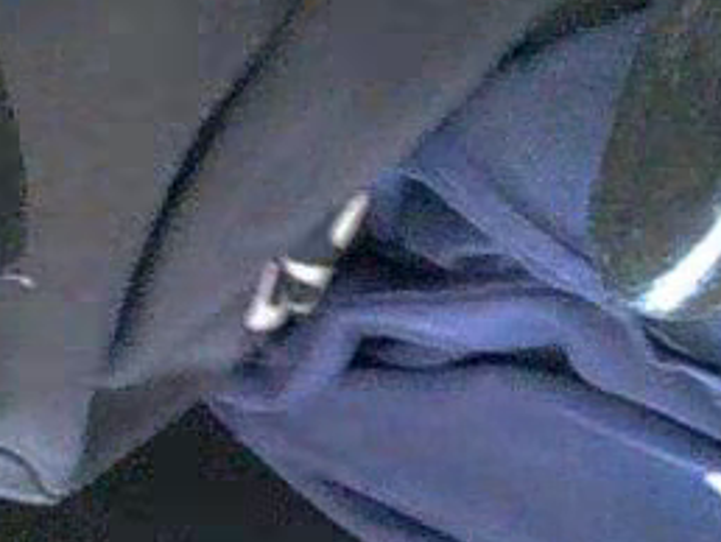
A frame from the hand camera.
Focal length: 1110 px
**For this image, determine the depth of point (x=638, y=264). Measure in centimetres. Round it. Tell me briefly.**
About 10 cm from the camera.

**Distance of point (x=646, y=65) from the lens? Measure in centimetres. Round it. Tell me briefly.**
That's 10 cm.

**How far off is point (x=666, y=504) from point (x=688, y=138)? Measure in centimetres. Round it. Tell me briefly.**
It comes to 14 cm.

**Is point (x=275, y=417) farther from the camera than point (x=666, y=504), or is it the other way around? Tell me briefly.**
That's point (x=275, y=417).

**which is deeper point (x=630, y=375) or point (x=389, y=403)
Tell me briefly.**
Point (x=389, y=403) is further away.

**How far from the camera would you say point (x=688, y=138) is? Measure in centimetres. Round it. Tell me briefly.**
That's 9 cm.

